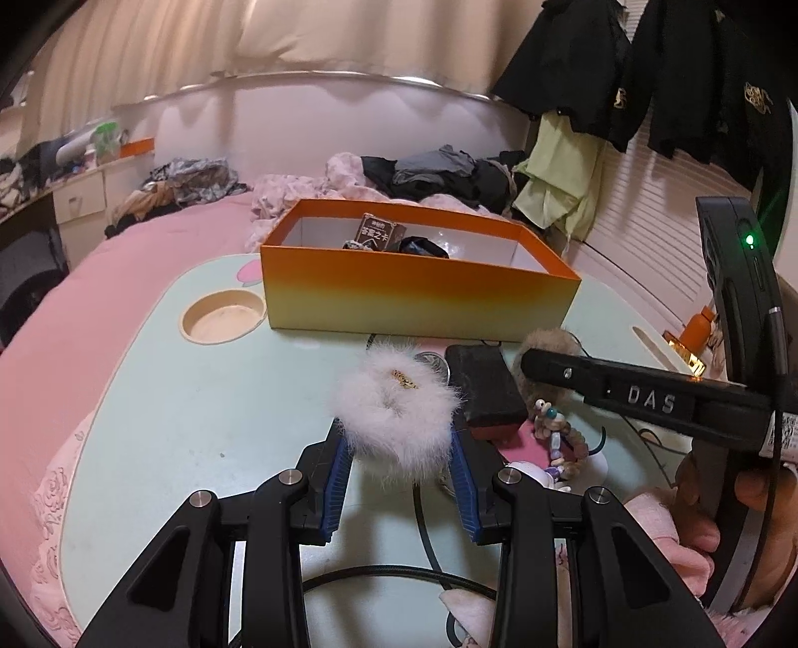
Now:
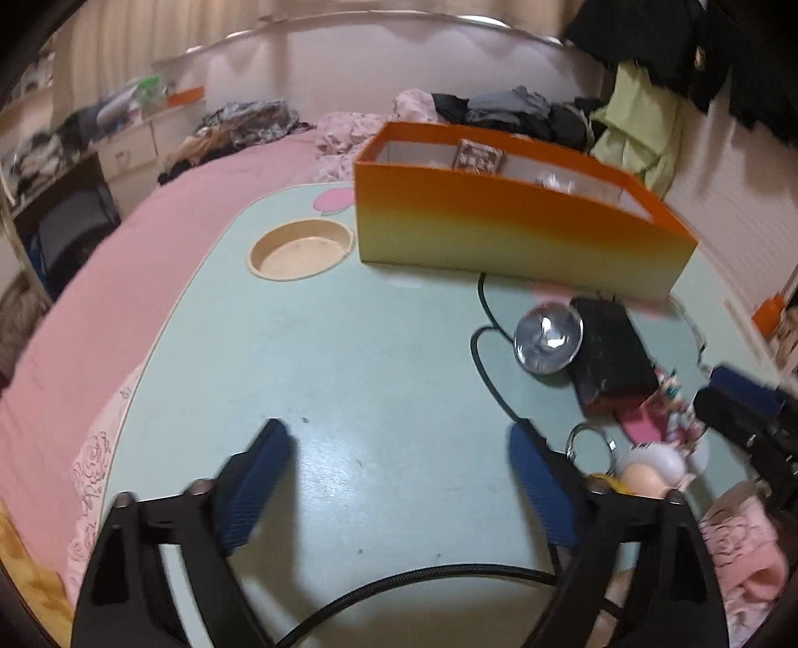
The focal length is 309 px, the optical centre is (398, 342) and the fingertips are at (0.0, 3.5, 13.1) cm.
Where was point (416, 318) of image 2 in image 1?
[312, 374]
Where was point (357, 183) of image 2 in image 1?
[263, 264]
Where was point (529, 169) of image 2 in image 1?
[426, 235]
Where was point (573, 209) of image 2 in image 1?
[452, 272]
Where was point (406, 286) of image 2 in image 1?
[307, 348]
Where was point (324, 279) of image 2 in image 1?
[241, 343]
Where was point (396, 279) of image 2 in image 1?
[298, 342]
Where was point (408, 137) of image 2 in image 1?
[319, 213]
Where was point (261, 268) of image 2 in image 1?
[191, 333]
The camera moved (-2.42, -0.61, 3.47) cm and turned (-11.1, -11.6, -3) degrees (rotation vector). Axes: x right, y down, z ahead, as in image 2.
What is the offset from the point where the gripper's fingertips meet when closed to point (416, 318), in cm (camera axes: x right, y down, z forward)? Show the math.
In image 1: (312, 374)
Lens distortion: too large to triangulate
Estimated depth ≈ 15.9 cm
Right of the camera = (x - centre x) * depth / focal length = (416 - 398) * 15.9 / 309 = 0.9 cm
Down from the camera = (y - centre y) * depth / focal length = (318 - 342) * 15.9 / 309 = -1.2 cm
Offset = (right, down, depth) - fingertips = (0.9, -1.2, 15.9) - (0.0, 3.5, 13.1) = (0.9, -4.7, 2.8) cm
Between the fingers? no
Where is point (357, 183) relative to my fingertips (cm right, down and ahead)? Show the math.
In image 1: (263, 264)
Lens distortion: too large to triangulate
Estimated depth ≈ 14.3 cm
Right of the camera ≈ -2.1 cm
Down from the camera ≈ -8.2 cm
Offset = (right, down, depth) - fingertips = (-2.1, -8.2, 14.3) - (0.0, 3.5, 13.1) = (-2.1, -11.7, 1.2) cm
Between the fingers? no
